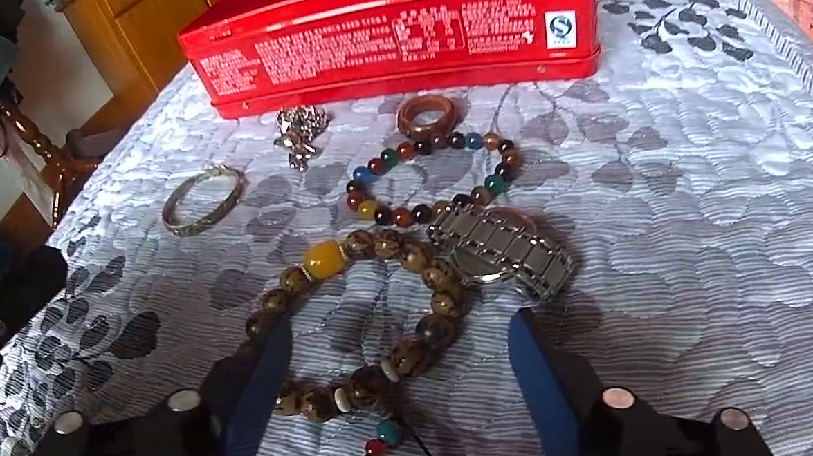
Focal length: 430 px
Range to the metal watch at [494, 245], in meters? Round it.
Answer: around 0.14 m
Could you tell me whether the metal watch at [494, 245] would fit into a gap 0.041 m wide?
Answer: yes
